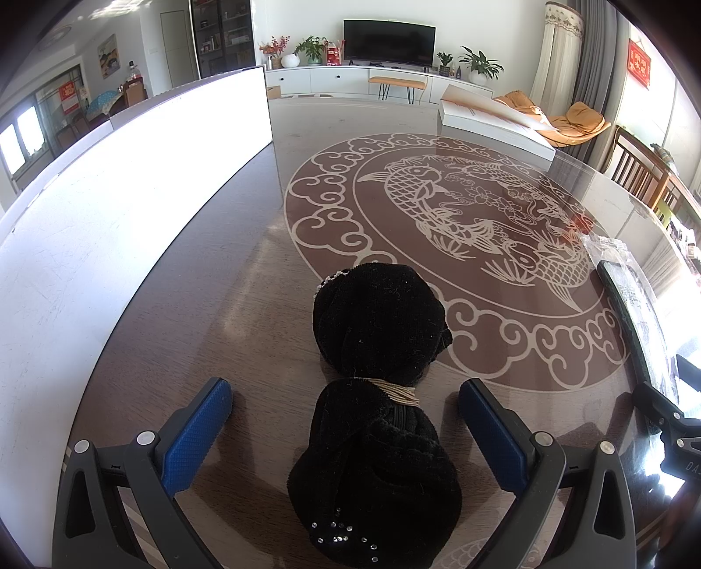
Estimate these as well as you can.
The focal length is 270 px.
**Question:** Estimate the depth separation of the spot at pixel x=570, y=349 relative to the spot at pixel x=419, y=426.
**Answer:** 40 millimetres

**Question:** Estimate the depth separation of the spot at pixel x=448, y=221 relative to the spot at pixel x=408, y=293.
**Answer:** 82 millimetres

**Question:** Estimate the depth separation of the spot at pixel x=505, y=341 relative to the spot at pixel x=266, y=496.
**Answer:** 41 millimetres

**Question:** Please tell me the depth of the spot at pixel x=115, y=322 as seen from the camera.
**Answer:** 128 millimetres

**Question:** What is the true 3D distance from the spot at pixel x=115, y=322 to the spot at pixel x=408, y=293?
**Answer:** 175 millimetres

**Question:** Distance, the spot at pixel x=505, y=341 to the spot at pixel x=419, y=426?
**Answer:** 80 millimetres

